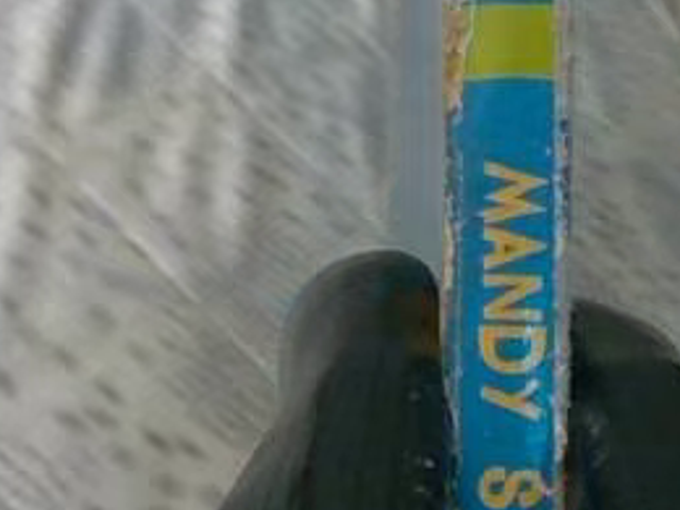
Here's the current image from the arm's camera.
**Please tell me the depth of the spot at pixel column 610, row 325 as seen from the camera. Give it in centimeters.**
7.9

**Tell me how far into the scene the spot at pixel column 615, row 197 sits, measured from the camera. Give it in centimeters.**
53.2

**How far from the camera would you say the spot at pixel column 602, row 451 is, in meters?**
0.066

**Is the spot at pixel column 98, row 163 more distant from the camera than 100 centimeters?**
No

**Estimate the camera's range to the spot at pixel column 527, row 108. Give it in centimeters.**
6.9

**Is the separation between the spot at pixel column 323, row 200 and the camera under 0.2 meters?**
No

